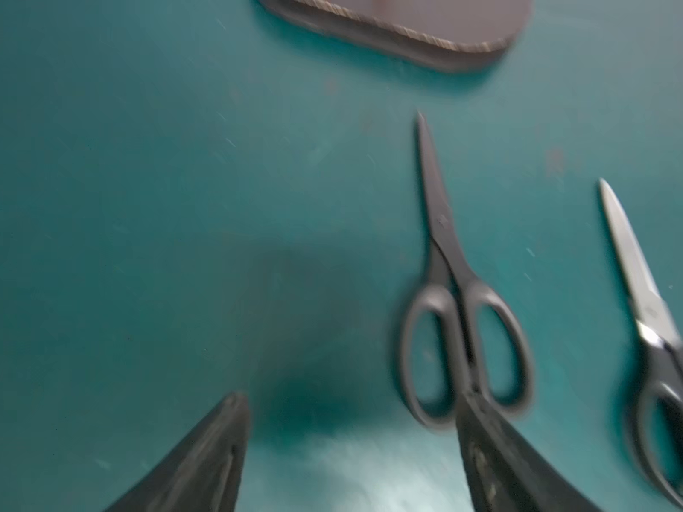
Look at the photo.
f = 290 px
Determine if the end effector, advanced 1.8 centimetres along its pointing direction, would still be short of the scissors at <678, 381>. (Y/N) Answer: Y
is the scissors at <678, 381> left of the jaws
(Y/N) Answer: N
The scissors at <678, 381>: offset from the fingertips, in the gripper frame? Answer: right 17.2 centimetres / down 4.0 centimetres / forward 4.3 centimetres
